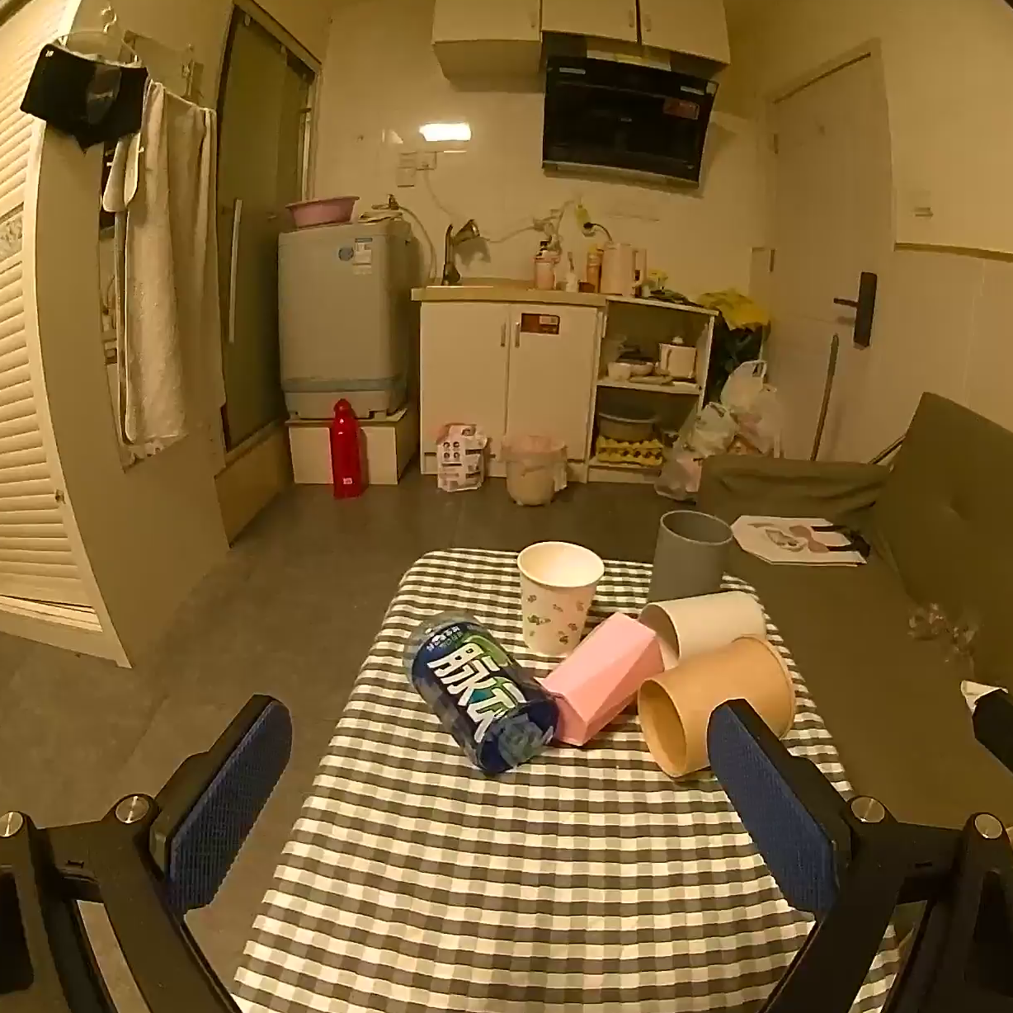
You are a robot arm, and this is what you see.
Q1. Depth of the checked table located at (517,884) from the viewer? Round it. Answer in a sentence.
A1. Its depth is about 25 centimetres.

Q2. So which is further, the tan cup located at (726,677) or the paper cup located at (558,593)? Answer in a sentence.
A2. The paper cup is farther.

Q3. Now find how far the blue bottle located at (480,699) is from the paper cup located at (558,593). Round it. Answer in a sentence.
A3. That's roughly 12 centimetres.

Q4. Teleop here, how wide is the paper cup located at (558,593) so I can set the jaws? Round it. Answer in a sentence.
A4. That'd be about 6 centimetres.

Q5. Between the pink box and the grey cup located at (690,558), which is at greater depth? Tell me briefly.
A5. Farther: the grey cup

